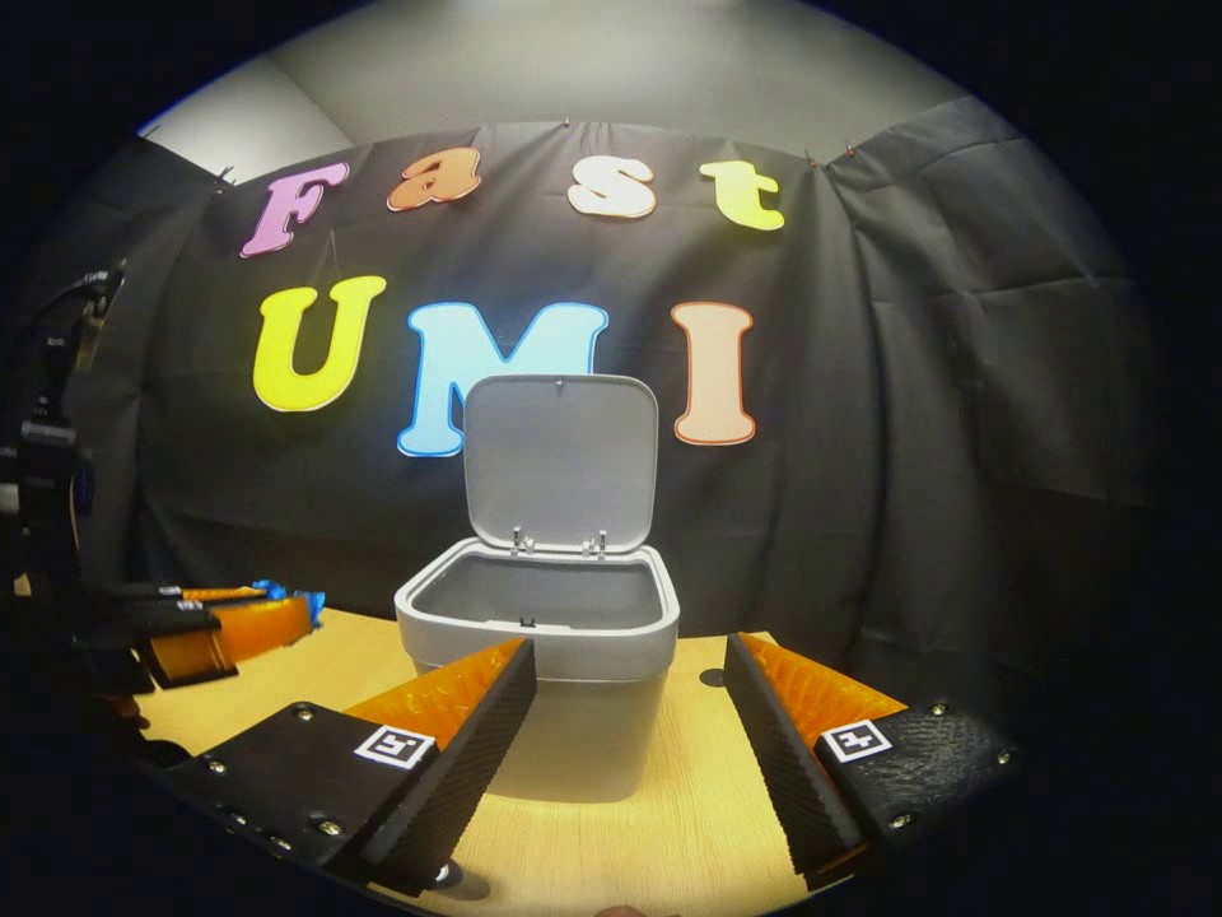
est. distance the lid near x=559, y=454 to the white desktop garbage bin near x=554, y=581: 148 millimetres
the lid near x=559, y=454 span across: 187 millimetres
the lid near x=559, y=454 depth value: 381 millimetres
